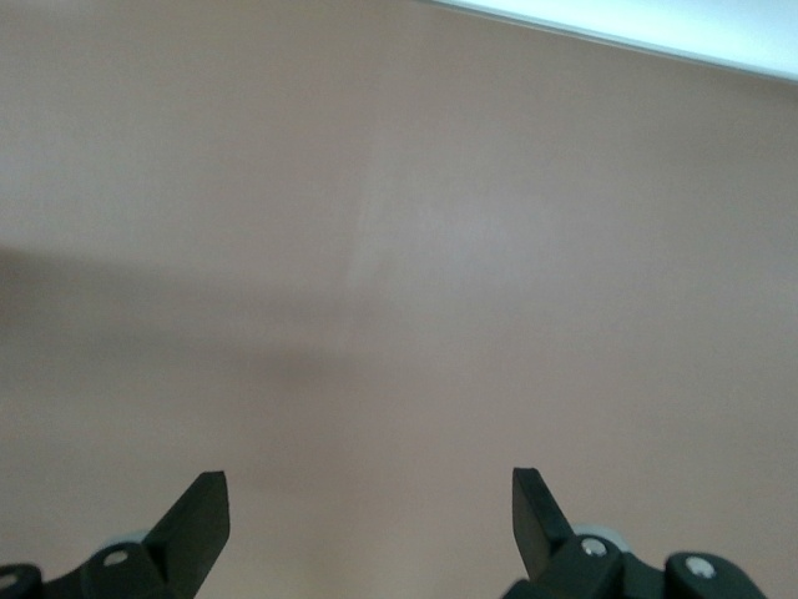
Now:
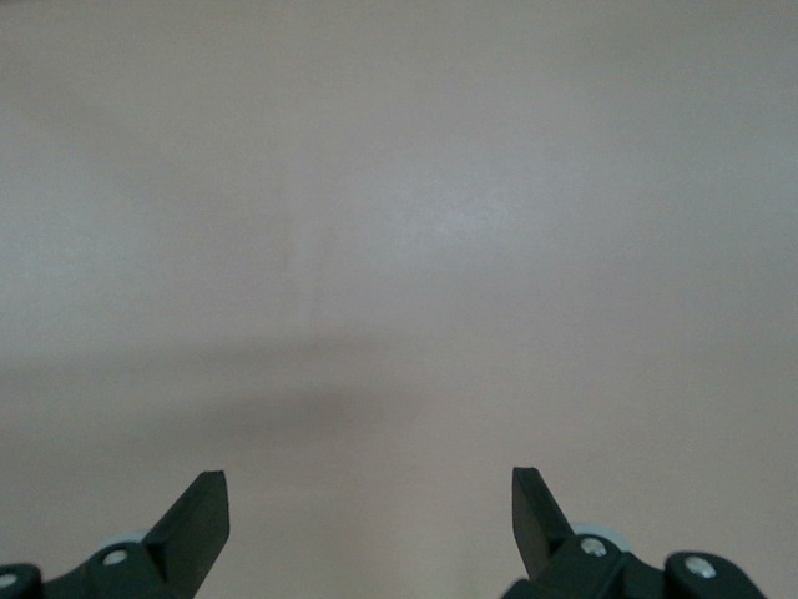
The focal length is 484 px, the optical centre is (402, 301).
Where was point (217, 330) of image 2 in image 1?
[257, 322]
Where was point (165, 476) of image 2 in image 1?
[170, 450]
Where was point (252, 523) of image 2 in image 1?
[244, 515]
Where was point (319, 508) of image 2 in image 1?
[313, 516]
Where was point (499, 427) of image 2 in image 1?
[503, 479]
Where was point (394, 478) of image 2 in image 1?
[391, 504]
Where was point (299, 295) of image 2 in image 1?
[346, 308]
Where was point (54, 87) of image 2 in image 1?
[158, 49]
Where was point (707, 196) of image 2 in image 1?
[751, 310]
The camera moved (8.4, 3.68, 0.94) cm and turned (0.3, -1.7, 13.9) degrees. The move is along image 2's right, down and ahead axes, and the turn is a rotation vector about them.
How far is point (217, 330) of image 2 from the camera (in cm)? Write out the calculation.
Match in image 1: (257, 322)
Lens distortion: small
With the camera's turn undone = (257, 322) rotated by (-0.3, 1.7, -13.9) degrees = (282, 357)
Shift in x = 282 - 217 = 65 px
Pixels from centre = 282 - 402 = -120 px
Depth = (focal length * move right - pixels from centre * move ahead) / shift = (484 * 8.4 - (-120) * 0.94) / 65 = (4065.6 - (-112.8)) / 65 = 4178.4 / 65 = 64.3 cm
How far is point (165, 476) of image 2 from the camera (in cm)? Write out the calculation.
Match in image 1: (170, 450)
Lens distortion: small
With the camera's turn undone = (170, 450) rotated by (-0.3, 1.7, -13.9) degrees = (229, 500)
Shift in x = 229 - 165 = 64 px
Pixels from centre = 229 - 402 = -173 px
Depth = (focal length * move right - pixels from centre * move ahead) / shift = (484 * 8.4 - (-173) * 0.94) / 64 = (4065.6 - (-162.62)) / 64 = 4228.22 / 64 = 66.1 cm
